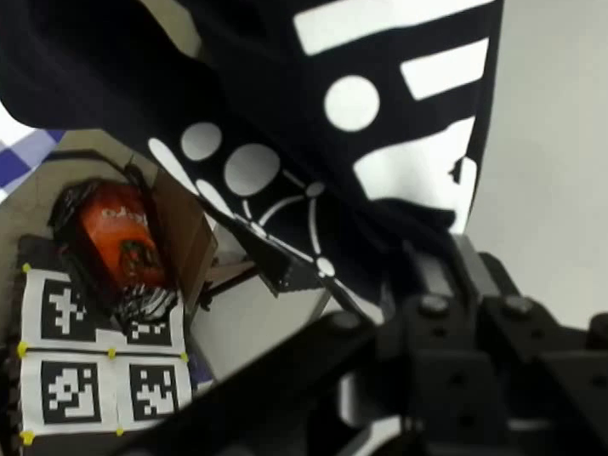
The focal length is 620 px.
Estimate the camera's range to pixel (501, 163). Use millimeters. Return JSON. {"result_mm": 1197}
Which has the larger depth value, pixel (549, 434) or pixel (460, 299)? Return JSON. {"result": "pixel (460, 299)"}
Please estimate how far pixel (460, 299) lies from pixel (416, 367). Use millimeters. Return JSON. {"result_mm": 40}
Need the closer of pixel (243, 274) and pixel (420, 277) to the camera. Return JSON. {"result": "pixel (420, 277)"}
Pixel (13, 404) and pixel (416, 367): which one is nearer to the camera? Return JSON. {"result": "pixel (416, 367)"}
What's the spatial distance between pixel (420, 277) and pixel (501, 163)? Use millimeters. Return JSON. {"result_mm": 1115}
